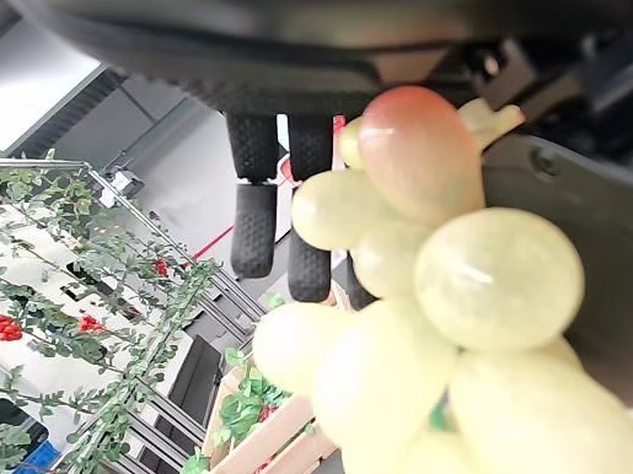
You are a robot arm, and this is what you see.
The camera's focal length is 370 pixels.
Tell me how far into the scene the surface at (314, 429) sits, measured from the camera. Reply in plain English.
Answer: Its depth is about 28.1in.
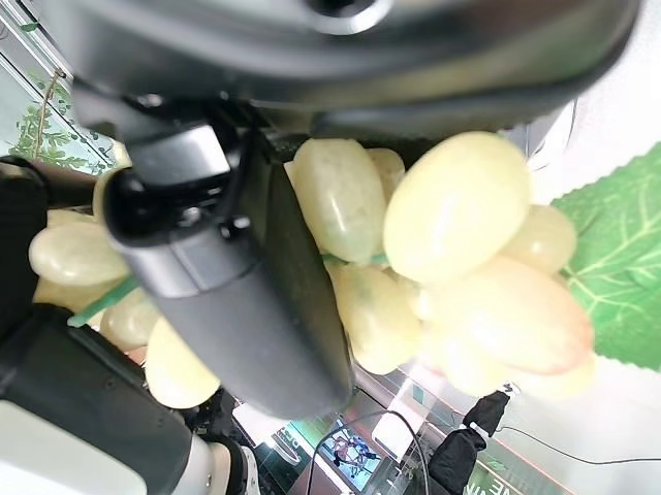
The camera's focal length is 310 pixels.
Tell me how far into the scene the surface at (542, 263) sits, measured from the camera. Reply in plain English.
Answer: Its depth is about 3.1in.
